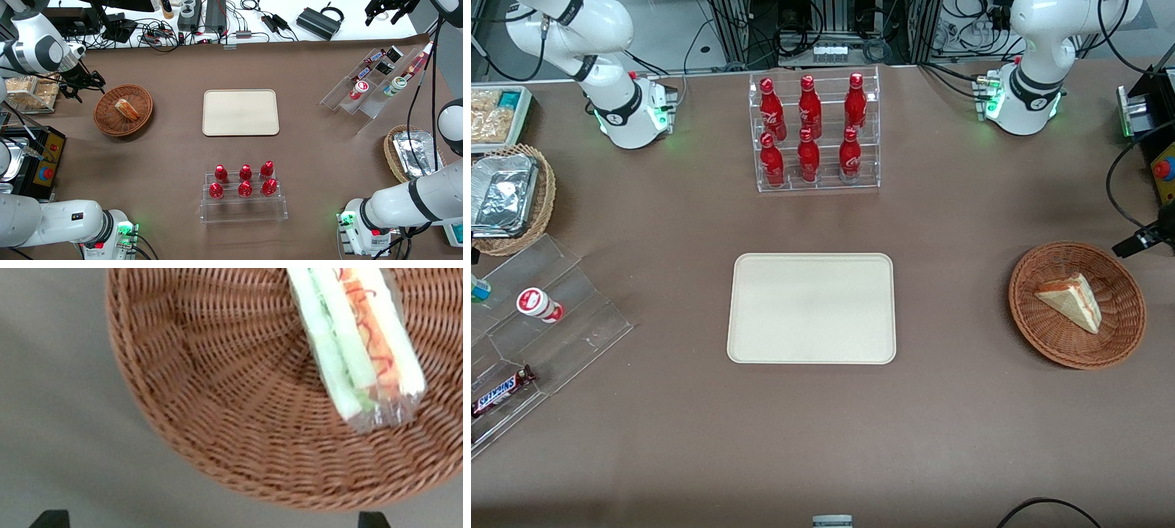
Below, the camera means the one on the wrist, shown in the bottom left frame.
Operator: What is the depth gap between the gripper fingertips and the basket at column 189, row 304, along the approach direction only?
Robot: 21.1 centimeters
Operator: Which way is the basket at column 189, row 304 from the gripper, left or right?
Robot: left
